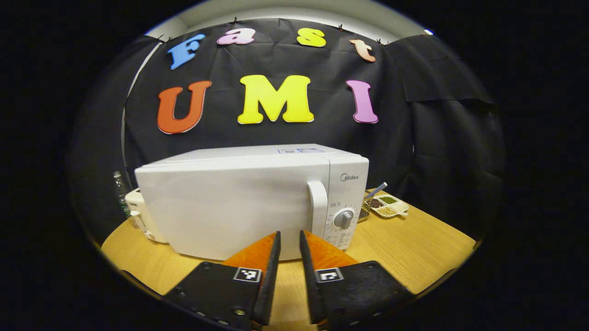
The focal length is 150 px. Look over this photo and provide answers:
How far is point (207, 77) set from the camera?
1.633 ft

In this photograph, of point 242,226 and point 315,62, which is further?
point 315,62

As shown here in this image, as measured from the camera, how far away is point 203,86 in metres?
0.501

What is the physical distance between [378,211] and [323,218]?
13.86 inches

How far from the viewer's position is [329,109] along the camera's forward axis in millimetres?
644

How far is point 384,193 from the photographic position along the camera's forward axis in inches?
23.23

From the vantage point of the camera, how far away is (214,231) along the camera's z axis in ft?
0.636

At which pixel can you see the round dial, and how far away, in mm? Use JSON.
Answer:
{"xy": [343, 218], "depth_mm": 223}

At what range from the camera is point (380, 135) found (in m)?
0.715

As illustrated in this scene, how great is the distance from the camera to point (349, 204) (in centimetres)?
22.2

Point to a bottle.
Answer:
[120, 193]

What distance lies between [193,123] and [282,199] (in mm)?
605

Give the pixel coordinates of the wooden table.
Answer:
(414, 248)

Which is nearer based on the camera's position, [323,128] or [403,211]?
[403,211]

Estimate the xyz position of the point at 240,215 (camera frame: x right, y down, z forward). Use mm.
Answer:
(-76, 78, 192)

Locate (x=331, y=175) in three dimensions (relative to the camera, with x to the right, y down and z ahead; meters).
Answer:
(0.053, 0.013, 0.201)

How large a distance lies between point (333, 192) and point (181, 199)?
23.1 centimetres

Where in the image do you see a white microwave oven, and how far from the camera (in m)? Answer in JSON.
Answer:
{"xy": [239, 202], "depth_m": 0.188}

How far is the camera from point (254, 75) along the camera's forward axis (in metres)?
0.553

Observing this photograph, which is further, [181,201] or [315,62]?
[315,62]

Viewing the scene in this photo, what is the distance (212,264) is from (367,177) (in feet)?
2.708

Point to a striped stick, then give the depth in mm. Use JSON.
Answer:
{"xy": [376, 190], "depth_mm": 362}

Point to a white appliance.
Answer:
[138, 216]
